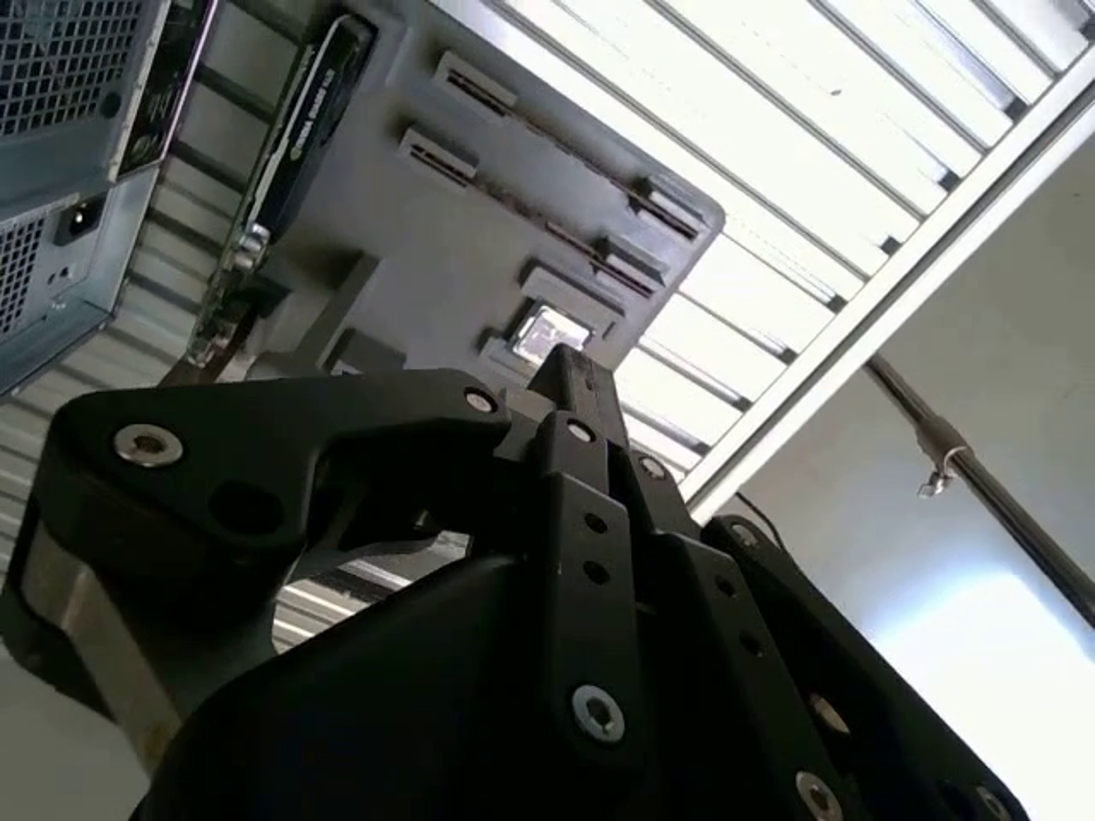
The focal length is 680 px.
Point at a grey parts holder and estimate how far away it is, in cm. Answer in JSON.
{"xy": [497, 200], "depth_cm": 33.8}
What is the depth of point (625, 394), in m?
0.407
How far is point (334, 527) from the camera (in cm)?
9.4
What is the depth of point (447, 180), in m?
0.314
